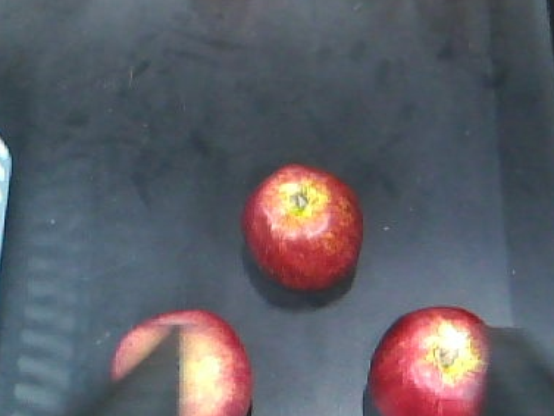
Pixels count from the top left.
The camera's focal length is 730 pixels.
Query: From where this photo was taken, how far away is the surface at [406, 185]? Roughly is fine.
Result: Roughly 49 cm.
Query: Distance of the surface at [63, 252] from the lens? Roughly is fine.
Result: Roughly 50 cm.
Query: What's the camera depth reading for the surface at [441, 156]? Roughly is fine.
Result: Roughly 50 cm.
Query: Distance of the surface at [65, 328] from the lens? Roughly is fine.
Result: Roughly 47 cm.
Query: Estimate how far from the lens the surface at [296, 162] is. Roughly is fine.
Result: Roughly 51 cm.
